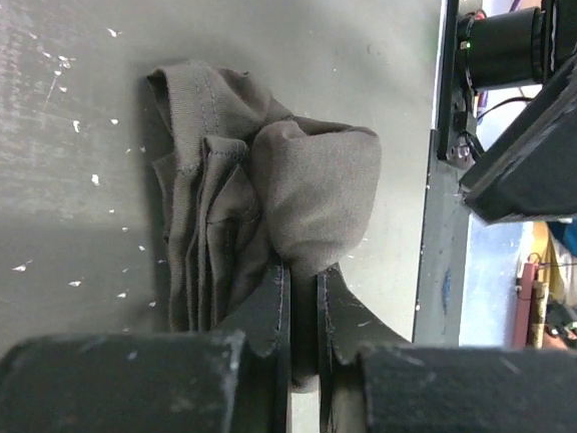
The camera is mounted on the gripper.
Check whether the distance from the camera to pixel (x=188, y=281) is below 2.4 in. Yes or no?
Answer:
no
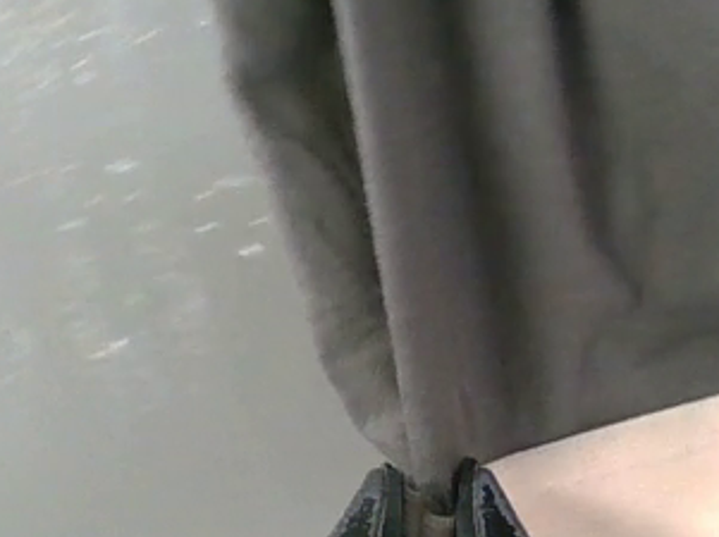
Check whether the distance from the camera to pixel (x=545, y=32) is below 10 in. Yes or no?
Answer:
yes
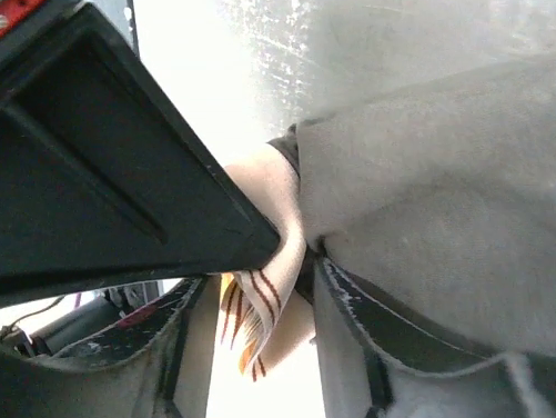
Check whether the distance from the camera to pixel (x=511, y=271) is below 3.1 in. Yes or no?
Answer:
no
